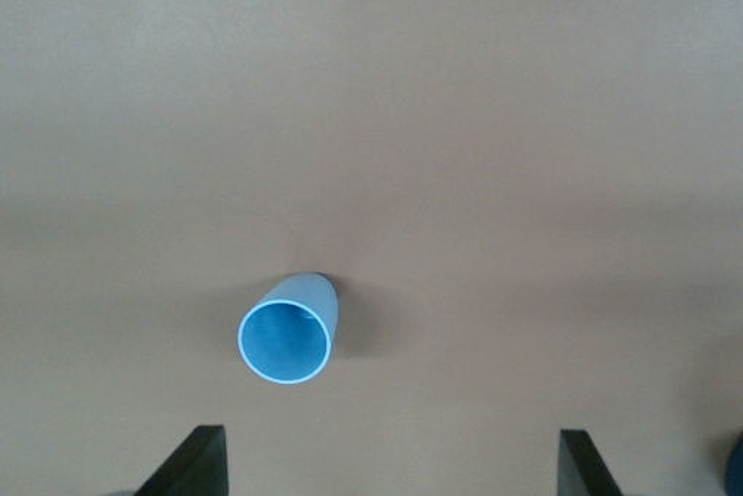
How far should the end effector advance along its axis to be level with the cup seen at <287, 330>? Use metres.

0.379 m

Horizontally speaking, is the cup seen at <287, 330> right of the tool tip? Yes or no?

no

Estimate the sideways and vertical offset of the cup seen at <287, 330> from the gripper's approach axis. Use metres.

left by 0.128 m, then down by 0.075 m

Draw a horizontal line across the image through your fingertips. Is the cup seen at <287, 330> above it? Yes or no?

yes

